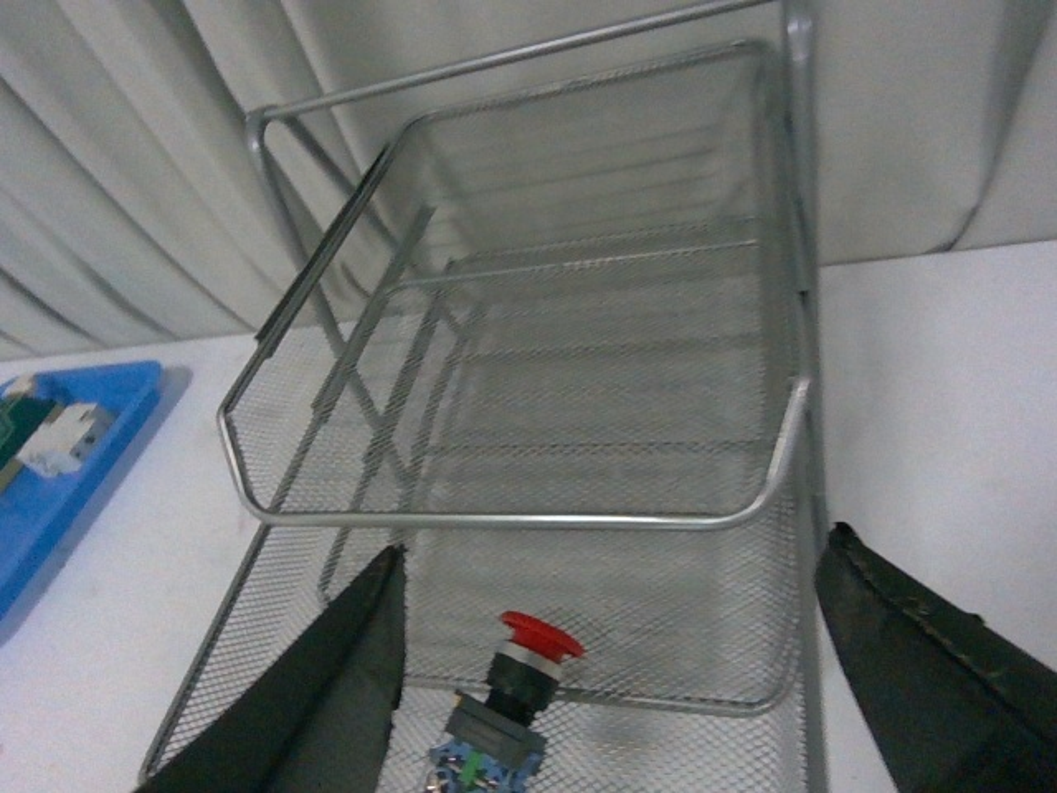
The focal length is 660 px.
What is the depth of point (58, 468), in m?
0.611
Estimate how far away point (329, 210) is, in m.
0.462
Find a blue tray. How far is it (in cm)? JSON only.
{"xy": [42, 508], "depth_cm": 59.7}
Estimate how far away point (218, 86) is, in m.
0.466
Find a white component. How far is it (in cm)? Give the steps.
Position in the image: (60, 445)
Edges: (36, 471), (100, 407)
Size in the image = sqrt((100 - 36)^2 + (471 - 407)^2) = 91 px
Real size: about 8.0 cm
Distance = focal length * real size / size in the image = 660 * 8.0 / 91 = 58.0 cm
